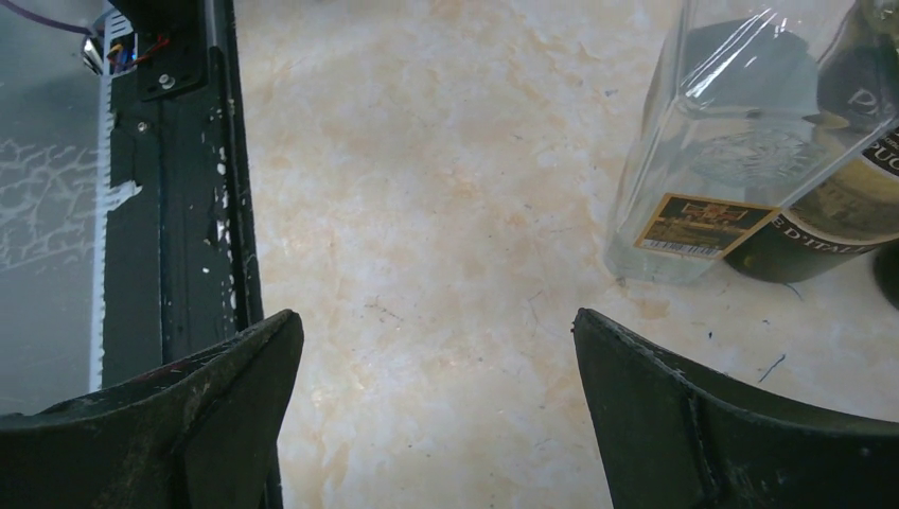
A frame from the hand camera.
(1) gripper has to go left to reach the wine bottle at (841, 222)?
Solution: Nope.
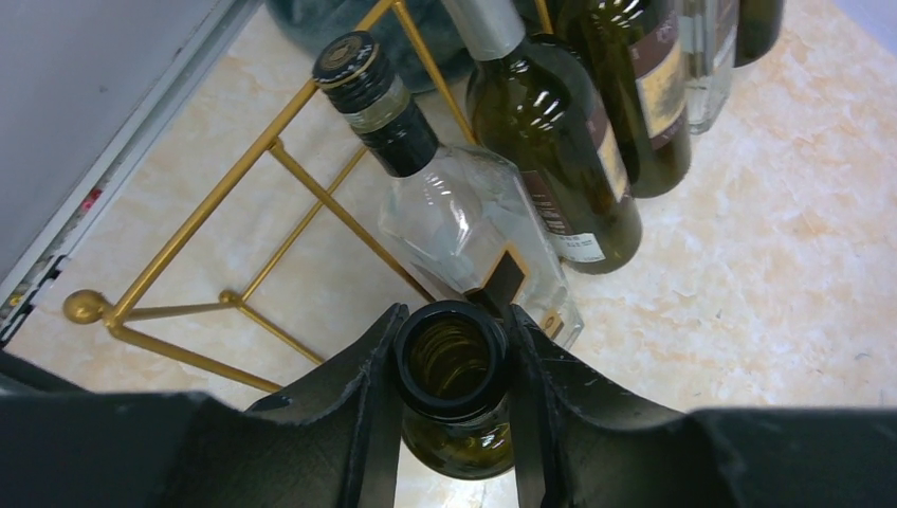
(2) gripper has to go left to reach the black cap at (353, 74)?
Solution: Yep.
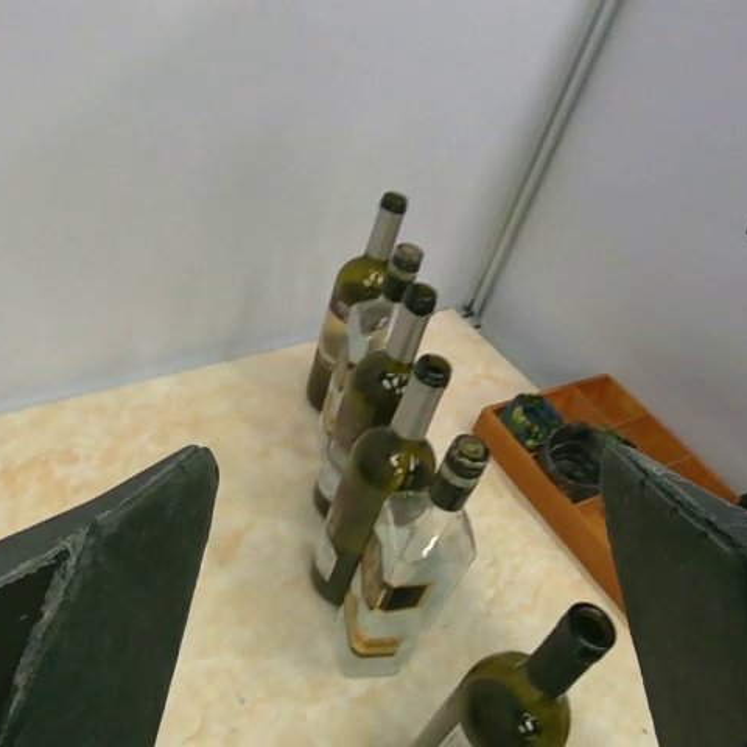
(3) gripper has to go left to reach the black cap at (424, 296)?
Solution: Nope.
